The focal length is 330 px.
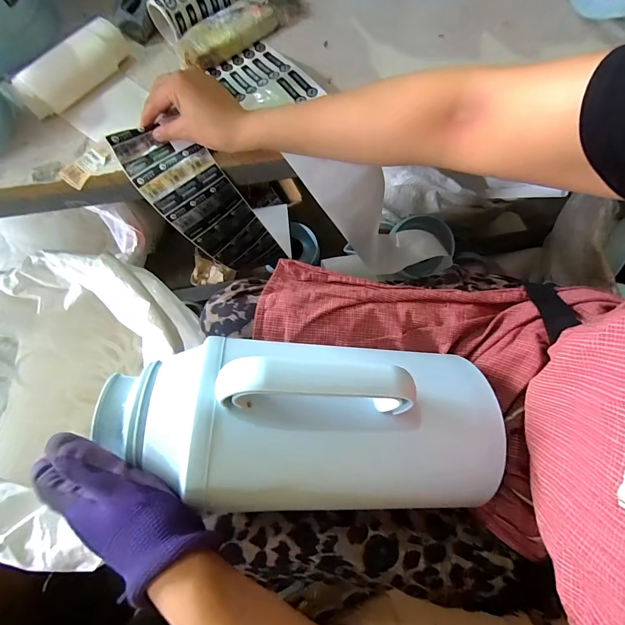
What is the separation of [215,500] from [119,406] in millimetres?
115

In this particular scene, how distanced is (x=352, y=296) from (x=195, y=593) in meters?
0.30

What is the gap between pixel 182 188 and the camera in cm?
43.3

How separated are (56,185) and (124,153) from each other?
0.09m

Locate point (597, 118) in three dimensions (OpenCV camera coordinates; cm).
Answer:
(17.6, -12.0, 20.1)

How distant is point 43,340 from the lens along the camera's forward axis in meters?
0.51

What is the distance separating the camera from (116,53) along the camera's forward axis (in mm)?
444

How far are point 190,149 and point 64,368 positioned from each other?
1.256 ft

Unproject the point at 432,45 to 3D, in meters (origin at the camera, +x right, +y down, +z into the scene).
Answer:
(0.167, -0.373, 0.459)

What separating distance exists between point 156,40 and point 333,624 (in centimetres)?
100.0

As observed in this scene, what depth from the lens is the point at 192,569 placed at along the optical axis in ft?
0.72

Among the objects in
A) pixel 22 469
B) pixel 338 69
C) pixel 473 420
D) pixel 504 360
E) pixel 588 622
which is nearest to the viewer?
pixel 588 622

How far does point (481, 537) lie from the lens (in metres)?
0.36

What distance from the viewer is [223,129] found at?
367mm

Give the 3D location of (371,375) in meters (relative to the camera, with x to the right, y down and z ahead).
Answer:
(0.044, 0.046, 0.245)

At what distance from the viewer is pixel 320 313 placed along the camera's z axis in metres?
0.38

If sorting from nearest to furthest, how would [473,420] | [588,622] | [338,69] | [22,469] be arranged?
[588,622]
[473,420]
[338,69]
[22,469]

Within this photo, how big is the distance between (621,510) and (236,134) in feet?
1.47

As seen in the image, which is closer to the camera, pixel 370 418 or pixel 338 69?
pixel 370 418

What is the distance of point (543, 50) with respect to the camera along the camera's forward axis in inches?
17.67

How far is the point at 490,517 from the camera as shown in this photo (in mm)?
359

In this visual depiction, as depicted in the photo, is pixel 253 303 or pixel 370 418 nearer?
pixel 370 418
